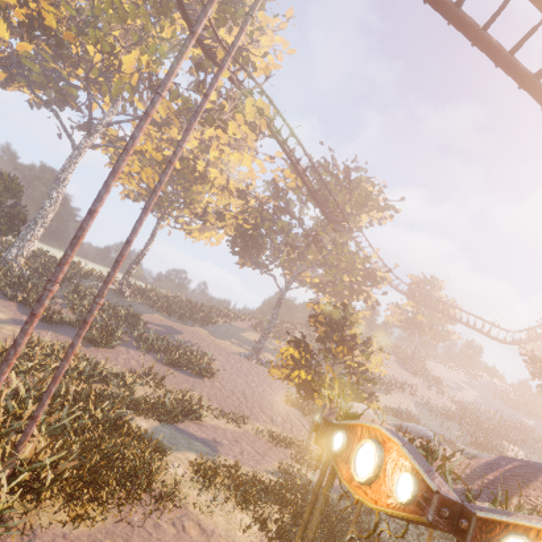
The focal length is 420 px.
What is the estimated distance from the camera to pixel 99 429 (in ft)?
42.0

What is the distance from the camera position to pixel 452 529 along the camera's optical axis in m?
2.97

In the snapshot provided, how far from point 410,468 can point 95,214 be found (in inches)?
260

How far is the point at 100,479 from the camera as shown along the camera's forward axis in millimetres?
10317

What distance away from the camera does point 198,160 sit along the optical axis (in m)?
41.8

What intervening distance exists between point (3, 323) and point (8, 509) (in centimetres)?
1559

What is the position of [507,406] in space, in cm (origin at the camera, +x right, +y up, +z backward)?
(3167, -1819, -5310)

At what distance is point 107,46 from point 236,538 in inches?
1204

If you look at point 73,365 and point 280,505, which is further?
point 73,365

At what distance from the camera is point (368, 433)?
4.08 m

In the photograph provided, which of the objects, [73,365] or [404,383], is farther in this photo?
[404,383]

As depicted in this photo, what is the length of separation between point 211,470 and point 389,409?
26.1 metres

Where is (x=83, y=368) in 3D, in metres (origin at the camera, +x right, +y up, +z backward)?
(-7.42, -3.96, -18.12)

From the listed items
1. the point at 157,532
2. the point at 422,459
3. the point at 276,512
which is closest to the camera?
the point at 422,459

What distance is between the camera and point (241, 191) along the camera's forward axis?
40.6 m

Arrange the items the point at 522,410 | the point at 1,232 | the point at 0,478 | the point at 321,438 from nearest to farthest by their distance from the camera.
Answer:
1. the point at 321,438
2. the point at 0,478
3. the point at 1,232
4. the point at 522,410

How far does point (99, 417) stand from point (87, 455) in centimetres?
219

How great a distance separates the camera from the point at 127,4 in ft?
100

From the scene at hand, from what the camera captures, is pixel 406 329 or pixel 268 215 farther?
pixel 406 329

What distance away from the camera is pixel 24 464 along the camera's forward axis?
9236 mm

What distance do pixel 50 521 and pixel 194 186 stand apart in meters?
35.3

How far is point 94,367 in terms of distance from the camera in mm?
19626

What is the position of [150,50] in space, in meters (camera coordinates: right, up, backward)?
(-7.88, 14.86, -29.55)
